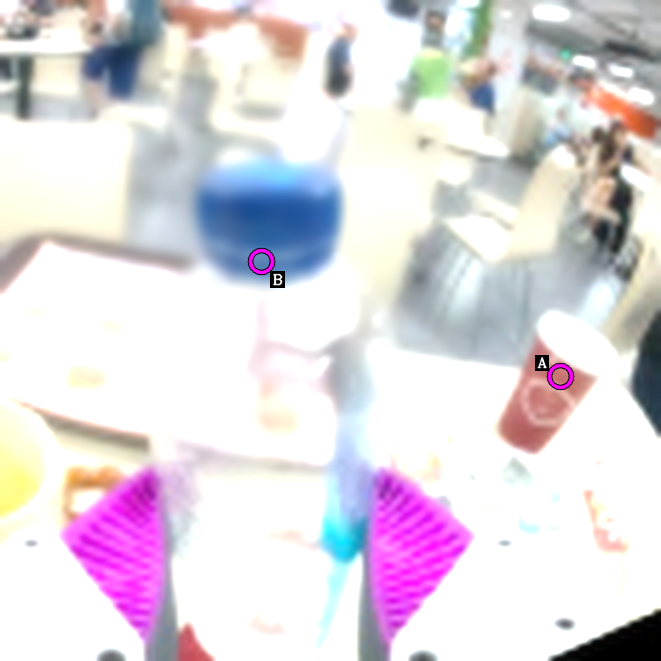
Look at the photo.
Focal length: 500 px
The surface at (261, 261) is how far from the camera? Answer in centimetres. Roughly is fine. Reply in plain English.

About 9 cm from the camera.

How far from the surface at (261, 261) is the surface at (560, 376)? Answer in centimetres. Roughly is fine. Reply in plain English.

I'd say 42 cm.

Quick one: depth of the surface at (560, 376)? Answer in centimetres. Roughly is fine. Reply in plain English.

About 43 cm from the camera.

